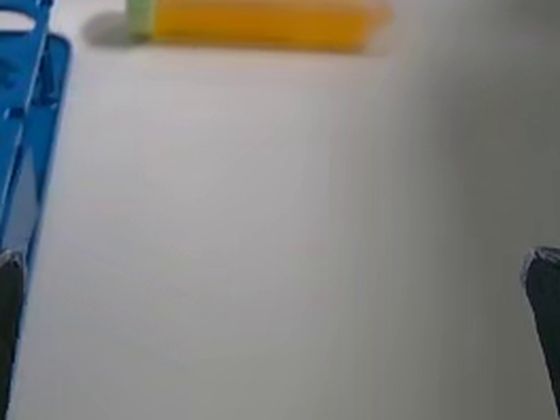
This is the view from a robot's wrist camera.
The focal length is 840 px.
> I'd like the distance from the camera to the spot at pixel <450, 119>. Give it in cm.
33.4cm
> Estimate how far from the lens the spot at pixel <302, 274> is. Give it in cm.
26.1cm
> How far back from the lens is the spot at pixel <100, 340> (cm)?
23.4cm
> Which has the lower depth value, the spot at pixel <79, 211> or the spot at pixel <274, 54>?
The spot at pixel <79, 211>
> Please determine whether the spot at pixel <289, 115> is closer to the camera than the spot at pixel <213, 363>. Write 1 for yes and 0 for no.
0
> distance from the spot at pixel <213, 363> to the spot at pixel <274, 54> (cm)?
17.1cm
